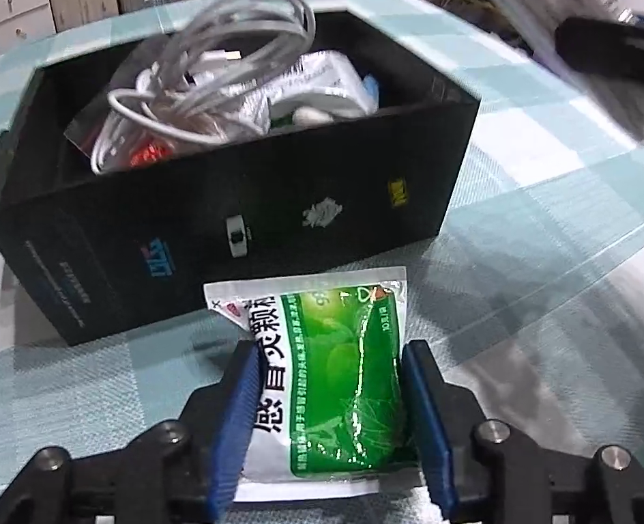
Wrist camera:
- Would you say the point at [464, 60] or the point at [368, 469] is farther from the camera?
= point at [464, 60]
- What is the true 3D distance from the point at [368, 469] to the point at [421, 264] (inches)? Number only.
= 4.1
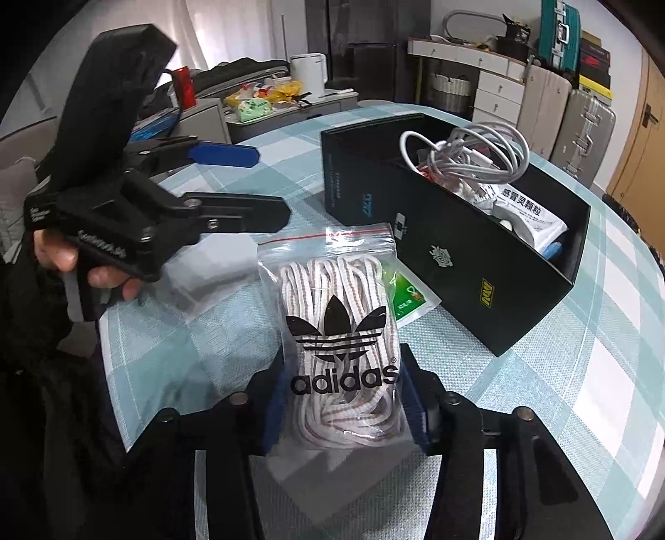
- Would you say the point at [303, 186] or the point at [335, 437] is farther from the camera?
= point at [303, 186]
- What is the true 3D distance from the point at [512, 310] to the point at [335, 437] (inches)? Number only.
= 4.0
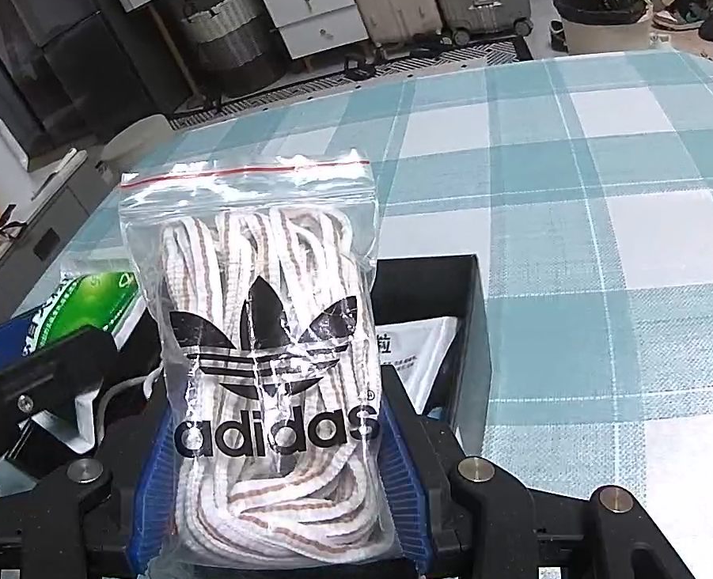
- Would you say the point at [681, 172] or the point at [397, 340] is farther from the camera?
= point at [681, 172]
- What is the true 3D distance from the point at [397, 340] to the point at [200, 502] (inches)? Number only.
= 4.2
